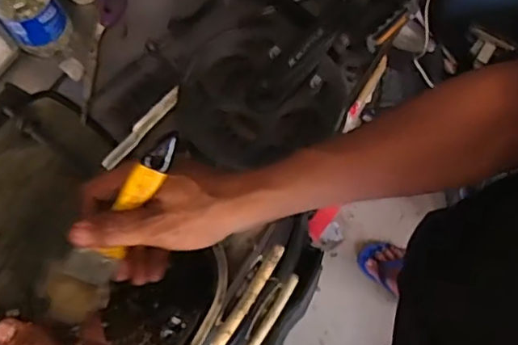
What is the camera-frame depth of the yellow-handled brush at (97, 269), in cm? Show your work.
Edges: (167, 137), (78, 325)
Physical size parallel to the image plane: about 15.4 cm
Apparent size = sqrt((167 - 78)^2 + (325 - 137)^2) = 208 px
Focal length: about 580 px
Distance from the camera = focal length * physical size / apparent size = 580 * 15.4 / 208 = 42.9 cm
